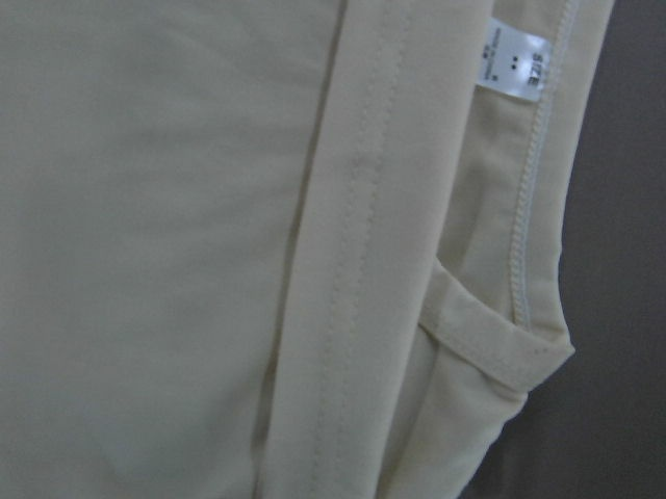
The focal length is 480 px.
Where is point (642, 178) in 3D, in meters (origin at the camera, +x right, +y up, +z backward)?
(0.106, 0.024, -0.165)

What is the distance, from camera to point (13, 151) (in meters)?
0.132

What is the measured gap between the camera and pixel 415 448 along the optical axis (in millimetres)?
149

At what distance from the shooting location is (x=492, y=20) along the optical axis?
150 mm

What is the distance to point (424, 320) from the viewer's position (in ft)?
0.491

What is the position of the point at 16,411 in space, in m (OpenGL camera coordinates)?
(-0.089, -0.046, -0.135)

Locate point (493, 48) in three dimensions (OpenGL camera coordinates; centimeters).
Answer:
(5.0, 6.3, -15.1)

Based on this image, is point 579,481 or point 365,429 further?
point 579,481

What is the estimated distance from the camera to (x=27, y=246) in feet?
0.441

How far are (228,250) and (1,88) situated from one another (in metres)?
0.075

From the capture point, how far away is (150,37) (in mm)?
137

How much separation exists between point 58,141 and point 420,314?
4.59 inches

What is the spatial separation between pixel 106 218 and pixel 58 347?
0.127ft

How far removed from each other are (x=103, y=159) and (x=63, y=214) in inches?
0.75

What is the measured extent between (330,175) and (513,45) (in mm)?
72

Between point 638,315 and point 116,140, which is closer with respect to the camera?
point 116,140

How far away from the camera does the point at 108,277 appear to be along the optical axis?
0.137m

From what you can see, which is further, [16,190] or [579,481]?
[579,481]

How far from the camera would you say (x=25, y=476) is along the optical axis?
0.448ft

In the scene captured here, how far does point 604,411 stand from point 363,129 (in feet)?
0.413

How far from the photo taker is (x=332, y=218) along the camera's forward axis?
143 millimetres
